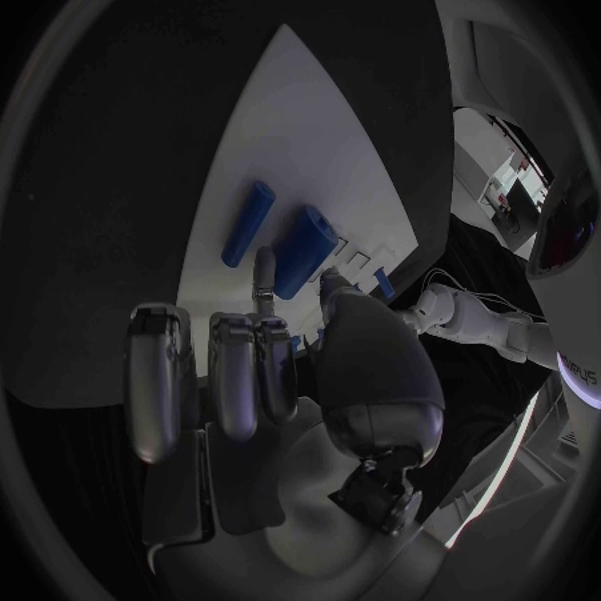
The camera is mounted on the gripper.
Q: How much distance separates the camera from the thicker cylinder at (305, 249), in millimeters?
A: 119 millimeters.
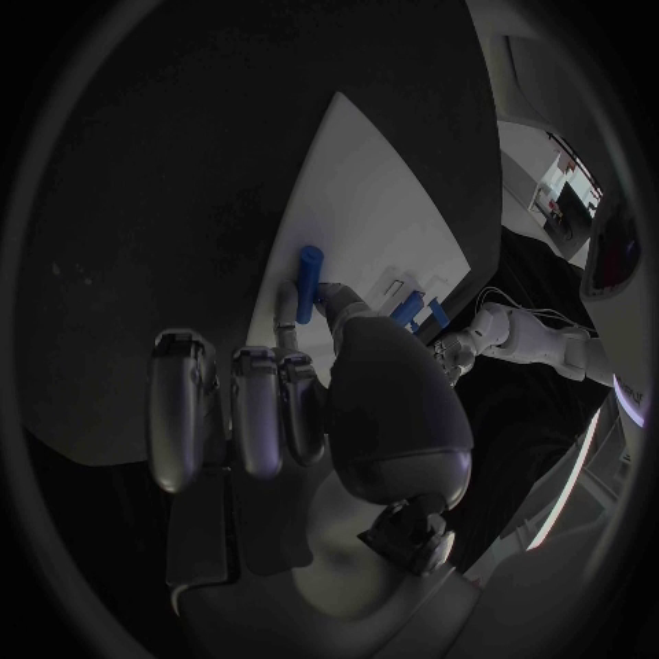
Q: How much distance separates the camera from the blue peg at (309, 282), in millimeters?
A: 117 millimeters.
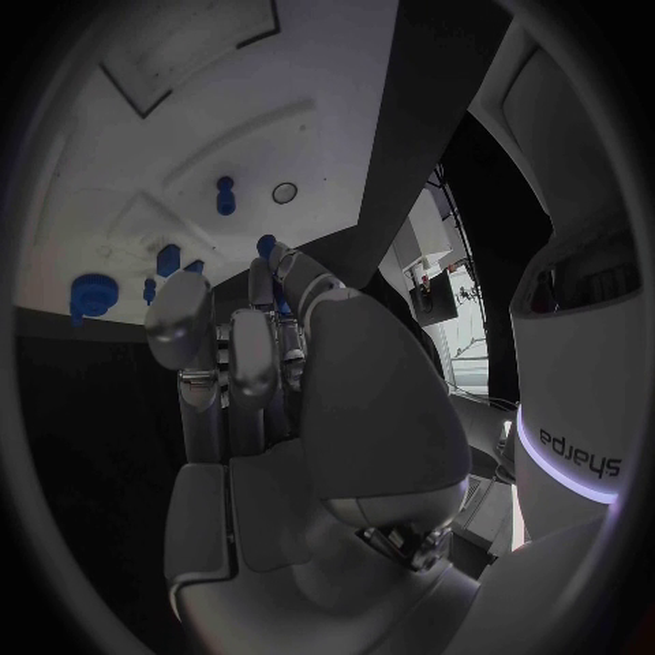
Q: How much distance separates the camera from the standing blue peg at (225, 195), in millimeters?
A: 104 millimeters.
